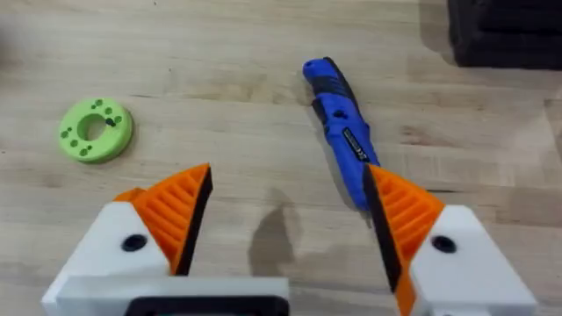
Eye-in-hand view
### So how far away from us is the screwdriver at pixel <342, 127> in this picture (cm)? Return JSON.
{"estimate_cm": 38.1}

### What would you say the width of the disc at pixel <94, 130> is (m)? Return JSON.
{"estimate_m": 0.093}

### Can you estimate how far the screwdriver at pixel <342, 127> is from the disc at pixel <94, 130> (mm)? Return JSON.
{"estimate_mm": 328}

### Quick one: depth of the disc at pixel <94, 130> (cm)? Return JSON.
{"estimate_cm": 43.0}

